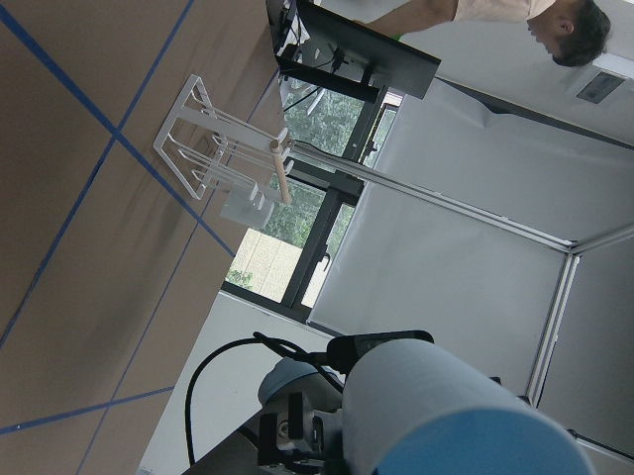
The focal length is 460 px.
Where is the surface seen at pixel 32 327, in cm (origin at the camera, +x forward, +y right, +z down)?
(56.3, -34.9, 10.7)

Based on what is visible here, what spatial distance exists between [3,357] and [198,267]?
1.815ft

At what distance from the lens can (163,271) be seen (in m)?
0.89

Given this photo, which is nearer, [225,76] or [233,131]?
[233,131]

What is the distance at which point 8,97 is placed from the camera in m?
0.41

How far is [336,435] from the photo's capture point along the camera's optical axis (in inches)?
9.02

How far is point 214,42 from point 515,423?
2.354 ft

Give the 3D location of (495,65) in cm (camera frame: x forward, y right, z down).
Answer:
(258.2, 100.0, -98.0)

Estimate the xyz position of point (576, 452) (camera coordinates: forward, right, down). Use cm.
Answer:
(17.7, 10.0, 8.2)

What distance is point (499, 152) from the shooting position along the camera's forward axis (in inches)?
109.58

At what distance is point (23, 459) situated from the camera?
0.66m

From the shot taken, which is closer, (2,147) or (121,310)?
(2,147)

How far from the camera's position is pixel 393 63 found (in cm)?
102.1

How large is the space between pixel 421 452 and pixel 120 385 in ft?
2.81

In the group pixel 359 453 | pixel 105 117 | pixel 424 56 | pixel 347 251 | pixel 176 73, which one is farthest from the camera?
pixel 347 251

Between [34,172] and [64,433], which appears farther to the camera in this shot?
[64,433]

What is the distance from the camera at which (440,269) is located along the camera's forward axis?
2.61 meters

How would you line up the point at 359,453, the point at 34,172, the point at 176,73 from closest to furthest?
1. the point at 359,453
2. the point at 34,172
3. the point at 176,73

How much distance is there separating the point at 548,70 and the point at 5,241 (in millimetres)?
2676

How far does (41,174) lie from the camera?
48.0cm

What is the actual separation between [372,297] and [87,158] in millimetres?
2169

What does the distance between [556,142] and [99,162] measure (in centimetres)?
284.6

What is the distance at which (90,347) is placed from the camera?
72.6 centimetres
